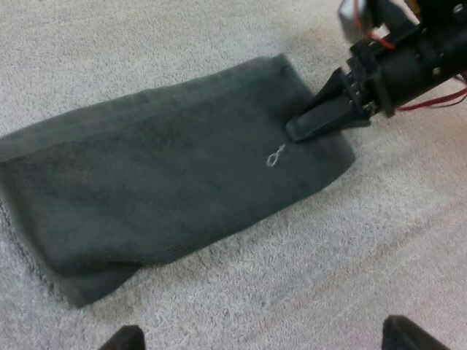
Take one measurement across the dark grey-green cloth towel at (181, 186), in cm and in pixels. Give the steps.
Real size ≈ 14.4 cm
Edge pixels: (136, 93), (209, 244)
Apparent size = √((209 − 136)² + (244 − 93)²) = 168 px
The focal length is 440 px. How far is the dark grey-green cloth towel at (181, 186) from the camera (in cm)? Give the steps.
Distance = focal length × real size / apparent size = 440 × 14.4 / 168 = 37.7 cm
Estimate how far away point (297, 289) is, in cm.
36.6
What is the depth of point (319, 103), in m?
0.407
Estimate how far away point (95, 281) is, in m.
0.311
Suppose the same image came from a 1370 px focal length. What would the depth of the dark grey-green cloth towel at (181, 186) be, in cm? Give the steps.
Distance = focal length × real size / apparent size = 1370 × 14.4 / 168 = 117.4 cm
